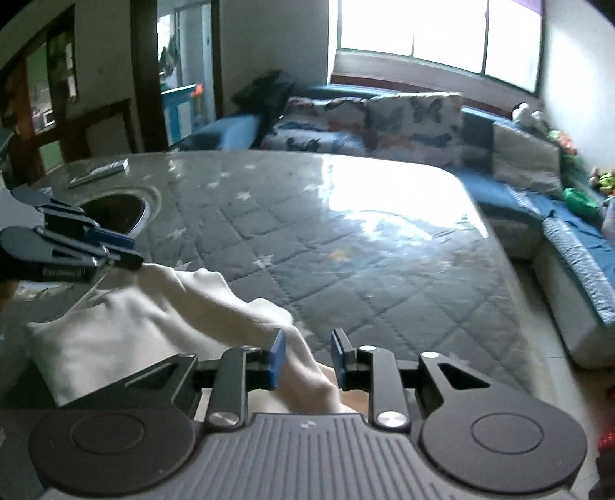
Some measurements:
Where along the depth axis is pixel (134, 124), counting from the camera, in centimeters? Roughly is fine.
Its depth is about 197 centimeters.

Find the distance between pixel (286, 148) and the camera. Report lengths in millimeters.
Looks like 1503 millimeters.

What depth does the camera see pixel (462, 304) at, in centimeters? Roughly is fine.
I'd say 24 centimeters.

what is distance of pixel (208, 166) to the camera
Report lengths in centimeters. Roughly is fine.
It's about 51 centimeters away.

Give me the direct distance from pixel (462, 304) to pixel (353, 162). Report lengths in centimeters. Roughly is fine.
Roughly 37 centimeters.

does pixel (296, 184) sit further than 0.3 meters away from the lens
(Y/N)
Y

